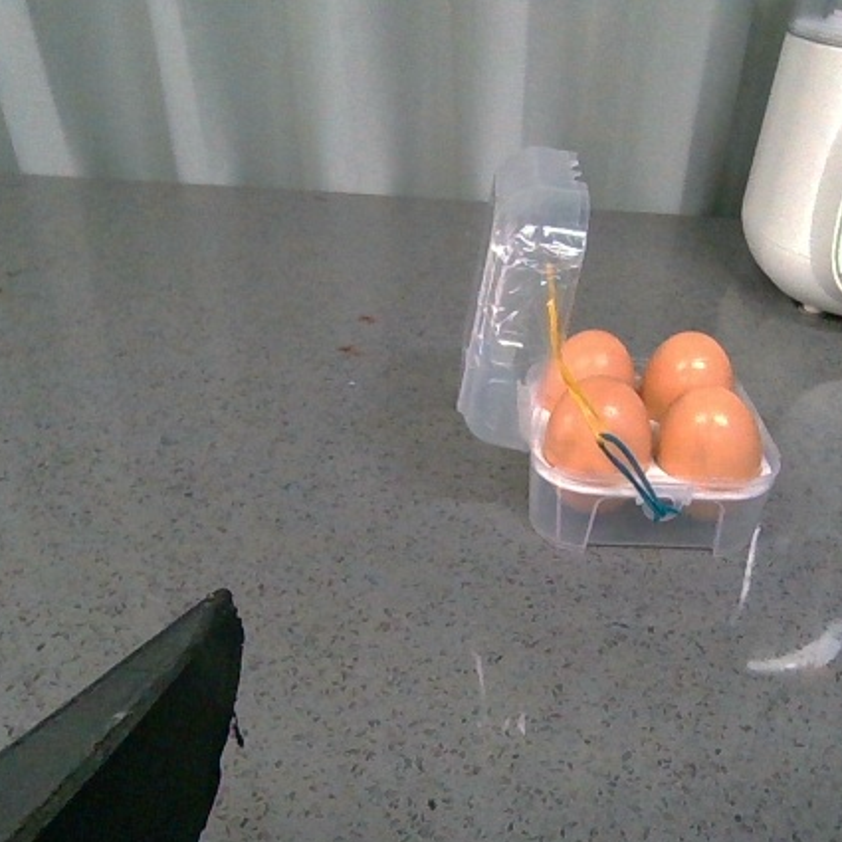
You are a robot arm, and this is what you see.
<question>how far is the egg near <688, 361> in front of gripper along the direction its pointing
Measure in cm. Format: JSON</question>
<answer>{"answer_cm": 24.1}</answer>
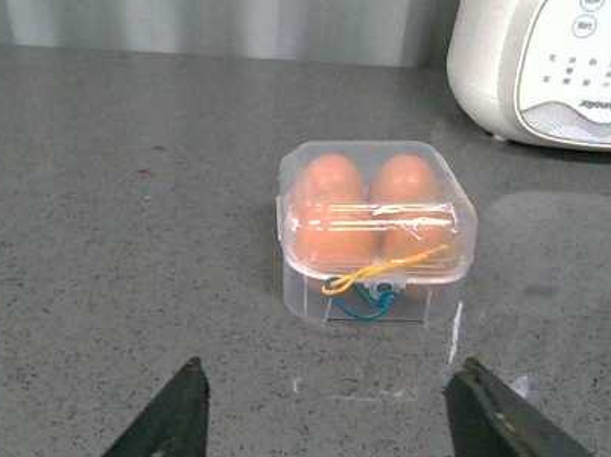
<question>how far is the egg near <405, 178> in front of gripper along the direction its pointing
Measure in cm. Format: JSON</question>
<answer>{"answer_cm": 24.3}</answer>
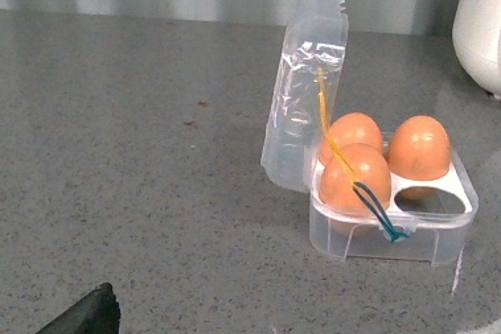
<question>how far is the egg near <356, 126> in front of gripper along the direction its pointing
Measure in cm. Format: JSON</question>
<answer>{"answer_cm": 23.9}</answer>
